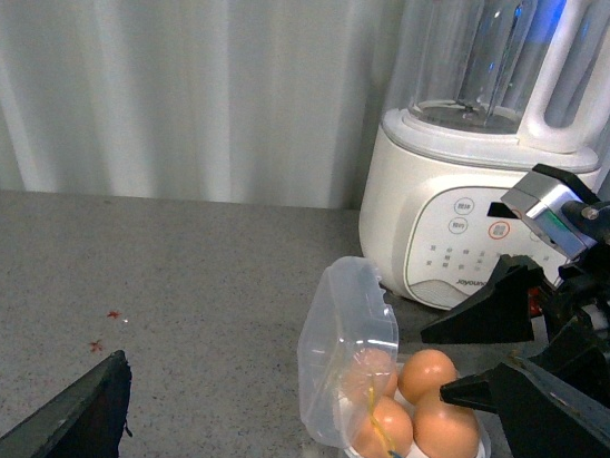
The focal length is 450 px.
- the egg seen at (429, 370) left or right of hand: right
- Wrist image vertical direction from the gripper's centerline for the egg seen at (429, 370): down
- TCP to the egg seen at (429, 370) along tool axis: 16.7 cm
